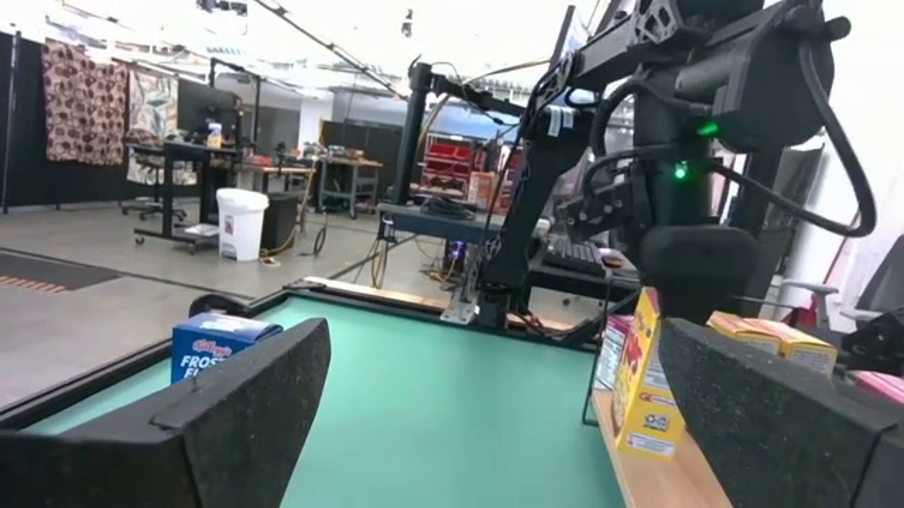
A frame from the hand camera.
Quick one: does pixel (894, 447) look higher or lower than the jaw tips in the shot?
lower
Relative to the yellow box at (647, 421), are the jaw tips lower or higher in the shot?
higher
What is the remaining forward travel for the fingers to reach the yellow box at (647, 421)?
approximately 220 mm
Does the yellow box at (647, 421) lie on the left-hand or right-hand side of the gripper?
right
